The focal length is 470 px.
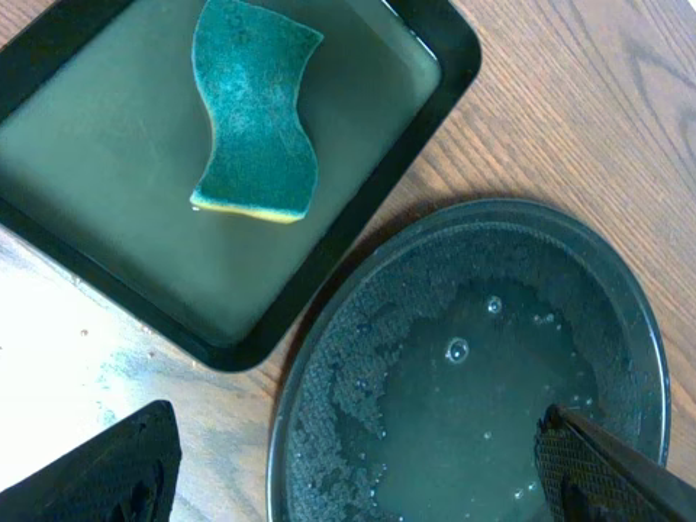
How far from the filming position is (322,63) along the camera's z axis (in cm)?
31.0

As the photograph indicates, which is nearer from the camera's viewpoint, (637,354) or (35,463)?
(35,463)

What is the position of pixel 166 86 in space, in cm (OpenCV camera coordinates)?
(-10.5, -10.1, 27.3)

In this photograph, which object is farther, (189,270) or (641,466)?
(189,270)

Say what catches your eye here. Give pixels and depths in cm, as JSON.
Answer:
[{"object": "green tray", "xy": [81, 161], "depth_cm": 25.7}]

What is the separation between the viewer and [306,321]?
30.7 cm

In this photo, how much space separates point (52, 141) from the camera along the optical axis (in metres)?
0.25

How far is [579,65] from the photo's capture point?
15.82 inches

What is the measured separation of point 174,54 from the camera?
27.5cm

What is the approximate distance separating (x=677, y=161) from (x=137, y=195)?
484 mm

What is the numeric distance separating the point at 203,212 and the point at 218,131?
0.05 m

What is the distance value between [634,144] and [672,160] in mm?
55

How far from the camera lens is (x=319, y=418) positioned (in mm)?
306

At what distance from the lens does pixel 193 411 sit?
28.2cm

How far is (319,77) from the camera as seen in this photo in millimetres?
310

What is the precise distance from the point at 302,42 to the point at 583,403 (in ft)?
1.18

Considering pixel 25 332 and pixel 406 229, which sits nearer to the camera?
pixel 25 332

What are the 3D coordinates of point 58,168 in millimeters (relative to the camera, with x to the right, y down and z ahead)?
(-154, -49, 253)
